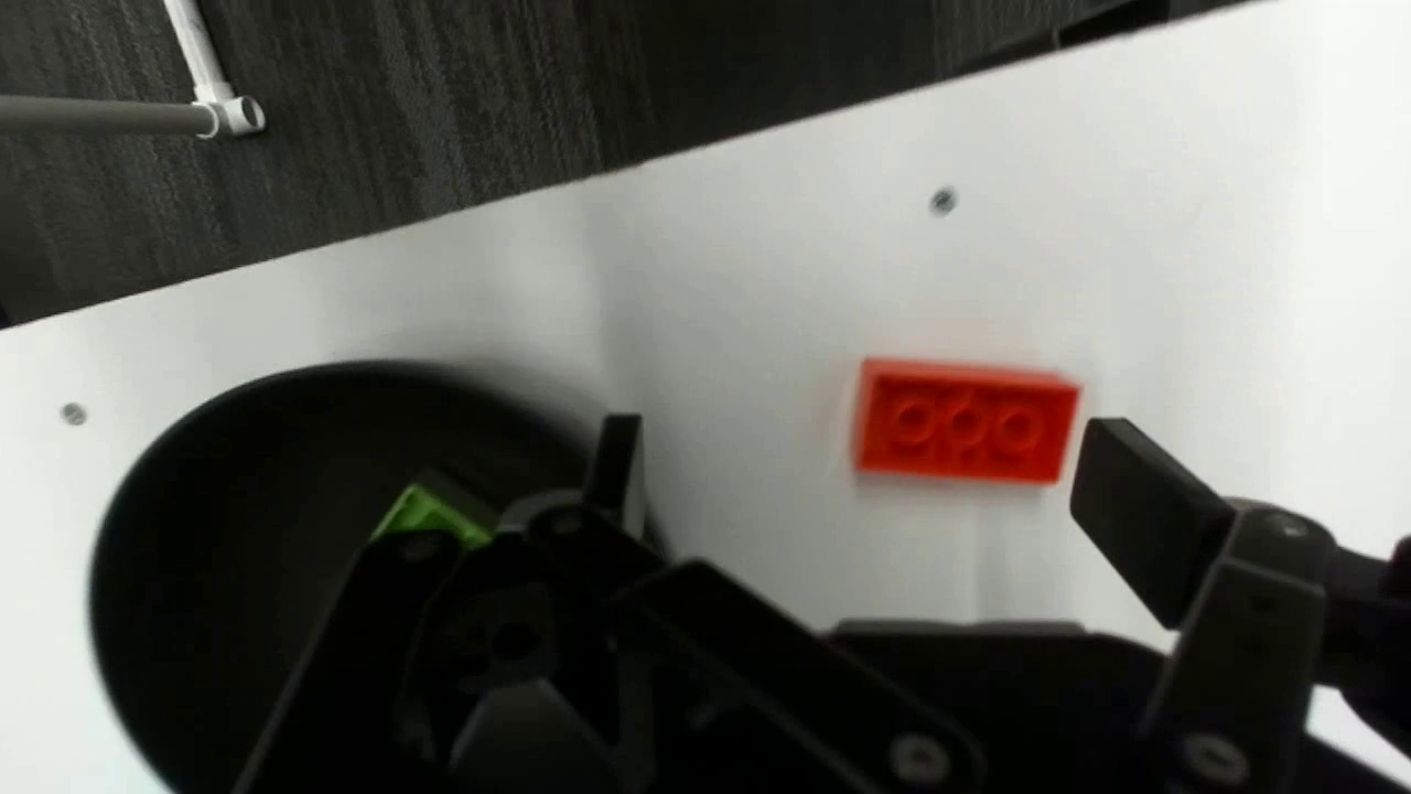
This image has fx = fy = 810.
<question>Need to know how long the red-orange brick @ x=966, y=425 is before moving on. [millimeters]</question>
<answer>Lengthwise, the red-orange brick @ x=966, y=425 comes in at around 68 mm.</answer>
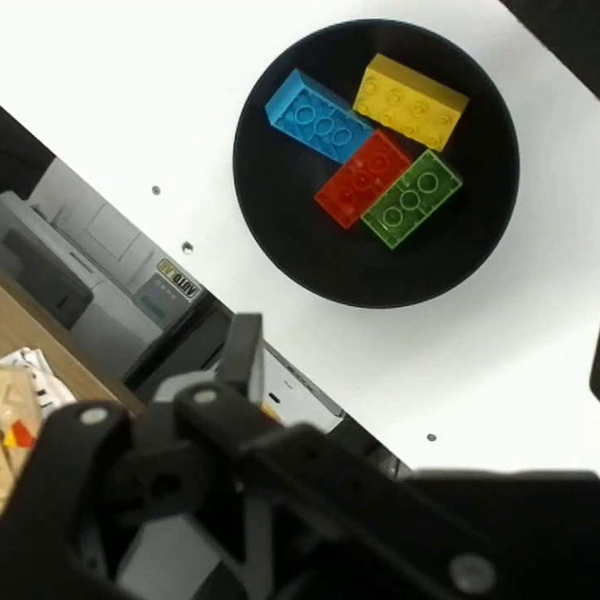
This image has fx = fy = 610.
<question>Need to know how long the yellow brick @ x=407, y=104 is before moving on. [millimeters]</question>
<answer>Lengthwise, the yellow brick @ x=407, y=104 comes in at around 61 mm.</answer>
